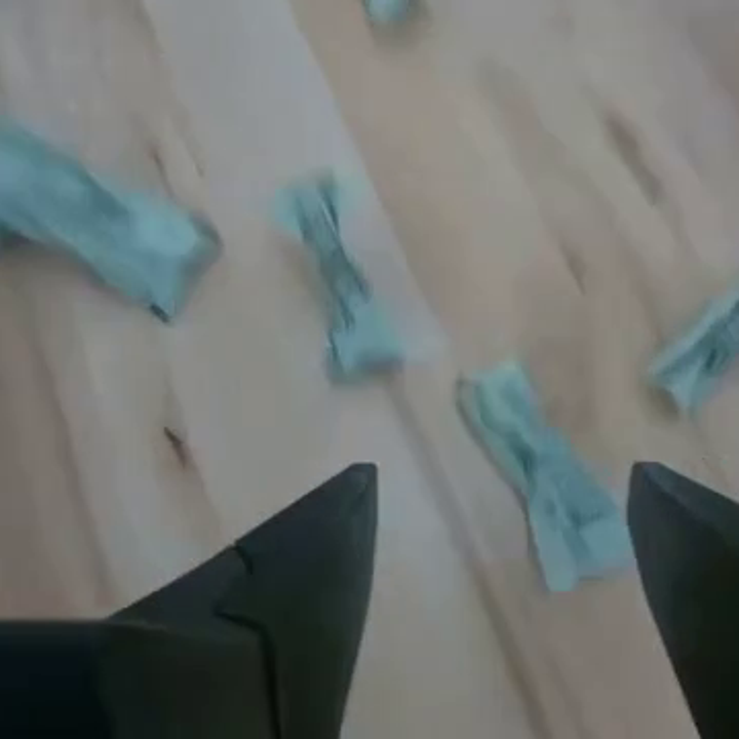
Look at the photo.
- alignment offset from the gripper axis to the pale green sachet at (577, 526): right: 2.3 cm; down: 4.0 cm
